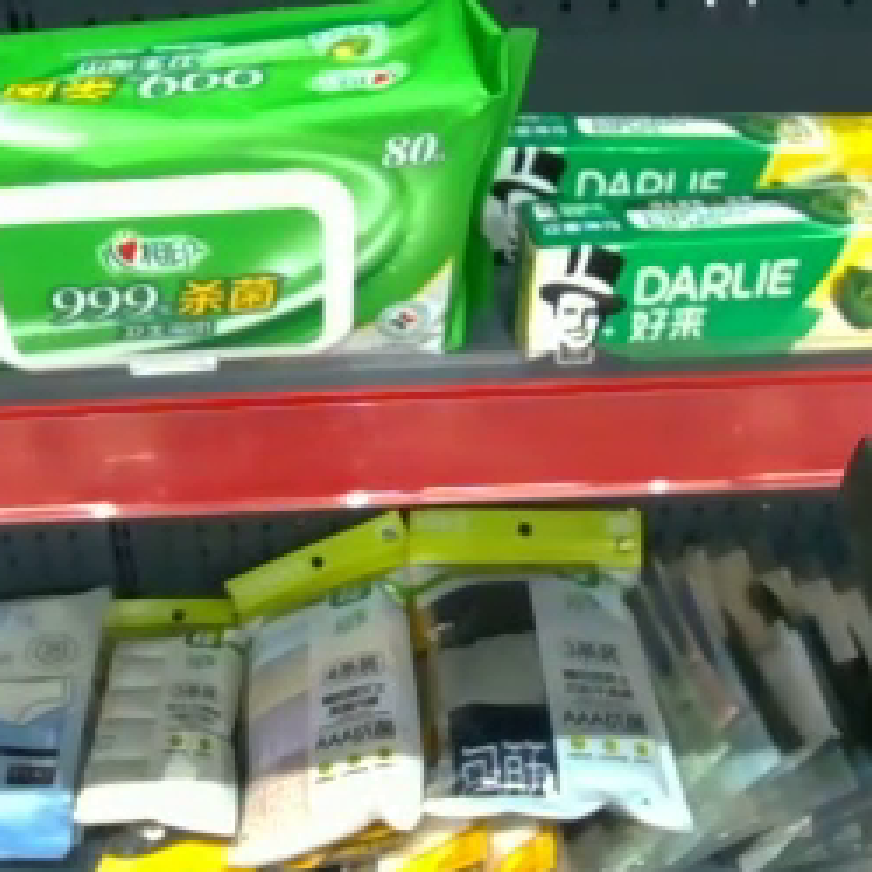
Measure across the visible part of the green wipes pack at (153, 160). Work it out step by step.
True size ≈ 10.2 cm
Edge pixels: (143, 26), (170, 361)
Size in pixels = √((170 - 143)² + (361 - 26)²) = 336 px
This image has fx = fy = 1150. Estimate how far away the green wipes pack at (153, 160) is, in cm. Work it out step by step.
Distance from the camera = focal length × true size / size in pixels = 1150 × 10.2 / 336 = 34.9 cm
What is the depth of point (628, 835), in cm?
71.4
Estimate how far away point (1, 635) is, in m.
0.802
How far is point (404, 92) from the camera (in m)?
0.316
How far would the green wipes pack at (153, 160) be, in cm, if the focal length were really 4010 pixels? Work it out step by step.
Distance from the camera = focal length × true size / size in pixels = 4010 × 10.2 / 336 = 121.7 cm
